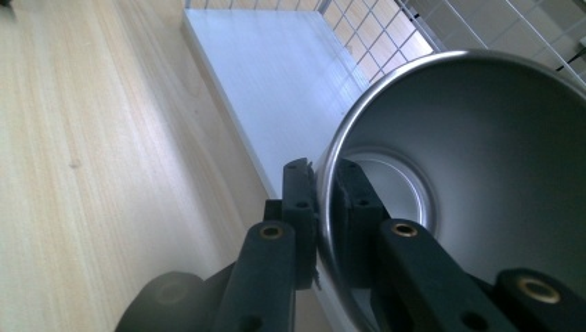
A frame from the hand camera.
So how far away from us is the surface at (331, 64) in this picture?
29 centimeters.

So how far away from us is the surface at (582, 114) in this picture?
11 centimeters.

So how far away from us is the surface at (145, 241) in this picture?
17 centimeters.

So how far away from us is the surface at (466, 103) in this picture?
14 centimeters.

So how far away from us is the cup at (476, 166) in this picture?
16 centimeters.

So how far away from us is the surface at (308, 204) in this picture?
8 centimeters.

